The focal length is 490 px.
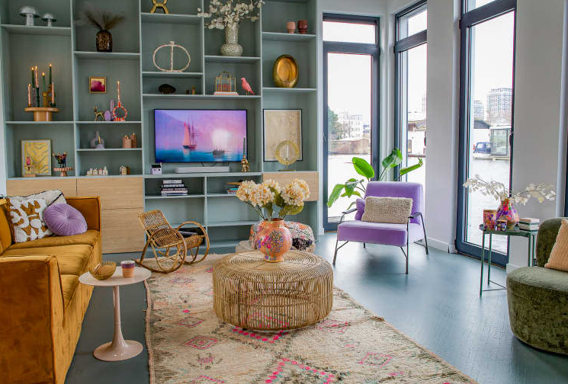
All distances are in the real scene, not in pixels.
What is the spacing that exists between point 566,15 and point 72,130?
5.21 m

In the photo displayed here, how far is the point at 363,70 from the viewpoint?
701 centimetres

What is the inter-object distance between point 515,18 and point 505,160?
4.45ft

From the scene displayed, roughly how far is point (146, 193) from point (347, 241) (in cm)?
258

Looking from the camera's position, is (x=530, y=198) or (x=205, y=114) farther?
(x=205, y=114)

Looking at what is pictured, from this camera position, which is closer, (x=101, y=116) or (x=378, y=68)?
(x=101, y=116)

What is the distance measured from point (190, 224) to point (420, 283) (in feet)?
9.88

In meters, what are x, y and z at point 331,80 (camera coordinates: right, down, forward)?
(0.67, -1.58, 6.90)

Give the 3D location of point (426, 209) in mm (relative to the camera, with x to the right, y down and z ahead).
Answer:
(1771, 223, 6066)

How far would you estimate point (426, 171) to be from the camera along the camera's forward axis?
6040 millimetres

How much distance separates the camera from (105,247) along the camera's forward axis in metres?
5.56

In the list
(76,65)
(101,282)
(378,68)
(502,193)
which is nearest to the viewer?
(101,282)

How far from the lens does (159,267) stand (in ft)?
15.6

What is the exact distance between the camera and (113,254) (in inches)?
220

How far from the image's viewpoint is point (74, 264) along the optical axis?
3406 mm

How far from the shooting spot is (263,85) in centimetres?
634

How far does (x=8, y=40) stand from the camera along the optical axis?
5.52 metres

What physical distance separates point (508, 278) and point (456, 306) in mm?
686

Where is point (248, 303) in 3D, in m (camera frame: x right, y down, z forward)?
(-0.23, 0.71, 3.12)

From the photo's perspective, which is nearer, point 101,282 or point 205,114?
point 101,282

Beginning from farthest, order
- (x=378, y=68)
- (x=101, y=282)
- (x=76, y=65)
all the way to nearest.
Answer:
(x=378, y=68) → (x=76, y=65) → (x=101, y=282)

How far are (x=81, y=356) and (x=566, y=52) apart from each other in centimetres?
431

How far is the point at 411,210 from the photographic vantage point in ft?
17.5
